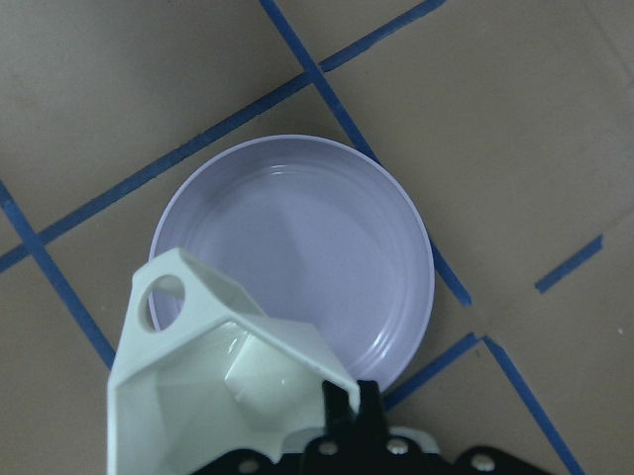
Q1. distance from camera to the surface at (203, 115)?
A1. 350 millimetres

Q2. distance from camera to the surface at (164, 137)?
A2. 345 millimetres

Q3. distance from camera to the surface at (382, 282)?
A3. 372 millimetres

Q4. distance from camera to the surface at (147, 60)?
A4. 341 millimetres

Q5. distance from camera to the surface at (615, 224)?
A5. 433 millimetres

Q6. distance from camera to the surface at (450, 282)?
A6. 395 millimetres

